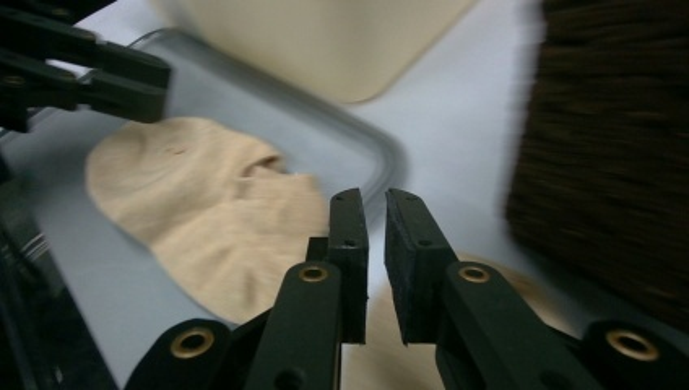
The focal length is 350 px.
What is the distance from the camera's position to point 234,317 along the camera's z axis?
0.147m

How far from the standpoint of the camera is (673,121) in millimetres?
73

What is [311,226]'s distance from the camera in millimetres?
162

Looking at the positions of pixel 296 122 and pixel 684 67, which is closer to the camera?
pixel 684 67

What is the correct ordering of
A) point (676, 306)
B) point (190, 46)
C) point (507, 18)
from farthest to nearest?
point (190, 46)
point (507, 18)
point (676, 306)

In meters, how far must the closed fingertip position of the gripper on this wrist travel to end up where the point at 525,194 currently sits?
0.058

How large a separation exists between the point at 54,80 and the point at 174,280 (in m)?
0.115

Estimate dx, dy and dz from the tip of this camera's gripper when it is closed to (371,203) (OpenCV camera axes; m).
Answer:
(0.005, -0.002, 0.060)

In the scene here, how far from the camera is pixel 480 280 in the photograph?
0.067 metres

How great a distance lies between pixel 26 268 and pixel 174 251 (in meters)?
0.100

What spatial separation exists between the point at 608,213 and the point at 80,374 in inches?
8.63

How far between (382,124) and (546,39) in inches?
5.04

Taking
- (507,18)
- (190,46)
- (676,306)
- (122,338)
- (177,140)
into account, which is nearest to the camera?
(676,306)

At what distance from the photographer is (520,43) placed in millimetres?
216

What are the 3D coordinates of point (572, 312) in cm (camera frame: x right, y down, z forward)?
(8.5, 4.4, 12.9)

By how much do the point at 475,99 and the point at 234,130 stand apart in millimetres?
140

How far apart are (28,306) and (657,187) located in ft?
0.889

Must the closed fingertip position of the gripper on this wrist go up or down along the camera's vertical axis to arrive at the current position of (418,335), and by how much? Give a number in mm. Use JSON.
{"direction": "down", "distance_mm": 25}

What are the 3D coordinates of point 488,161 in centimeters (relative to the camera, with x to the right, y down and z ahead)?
(7.1, -1.6, 17.4)

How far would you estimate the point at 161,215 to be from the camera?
0.609ft

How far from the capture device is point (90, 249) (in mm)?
200

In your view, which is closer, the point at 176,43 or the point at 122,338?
the point at 122,338

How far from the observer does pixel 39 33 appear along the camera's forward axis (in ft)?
0.636

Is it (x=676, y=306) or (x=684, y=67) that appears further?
(x=676, y=306)

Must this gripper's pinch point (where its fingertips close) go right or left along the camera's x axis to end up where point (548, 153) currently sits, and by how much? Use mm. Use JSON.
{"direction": "right", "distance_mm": 52}

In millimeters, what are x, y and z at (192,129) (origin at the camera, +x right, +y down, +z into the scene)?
(-90, -39, 210)

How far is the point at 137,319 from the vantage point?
6.62 inches
